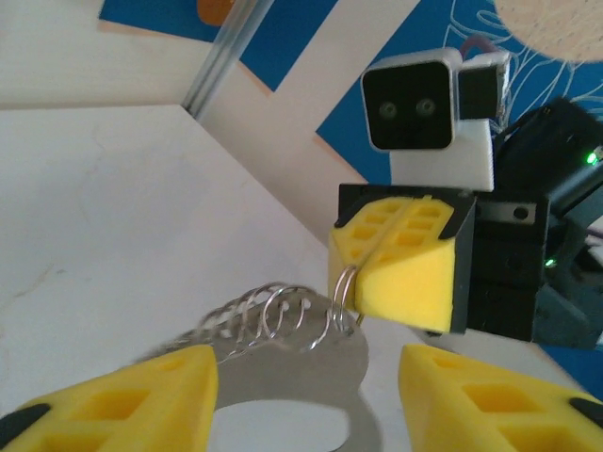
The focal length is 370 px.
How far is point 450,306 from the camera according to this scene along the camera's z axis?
13.4cm

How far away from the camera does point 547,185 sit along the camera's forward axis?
214 millimetres

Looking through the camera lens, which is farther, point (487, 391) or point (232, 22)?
point (232, 22)

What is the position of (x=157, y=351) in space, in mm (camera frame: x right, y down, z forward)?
(-142, 124, 362)

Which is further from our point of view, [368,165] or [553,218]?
[368,165]

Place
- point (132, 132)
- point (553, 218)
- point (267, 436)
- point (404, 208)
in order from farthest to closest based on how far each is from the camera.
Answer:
1. point (132, 132)
2. point (267, 436)
3. point (553, 218)
4. point (404, 208)

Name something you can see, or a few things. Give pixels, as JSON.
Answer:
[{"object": "keyring", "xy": [283, 325]}]

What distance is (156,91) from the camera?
67.1cm

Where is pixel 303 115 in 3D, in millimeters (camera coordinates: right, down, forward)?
(3, -211, 710)

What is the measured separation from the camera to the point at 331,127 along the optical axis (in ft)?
2.289

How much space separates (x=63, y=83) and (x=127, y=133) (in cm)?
10.1

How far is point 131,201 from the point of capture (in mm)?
475

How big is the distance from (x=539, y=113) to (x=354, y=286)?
18.4 cm

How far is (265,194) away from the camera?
69.7 centimetres

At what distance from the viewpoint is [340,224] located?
16.0 cm

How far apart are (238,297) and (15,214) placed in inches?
10.04

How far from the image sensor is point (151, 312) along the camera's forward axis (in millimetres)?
386

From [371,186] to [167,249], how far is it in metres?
0.333
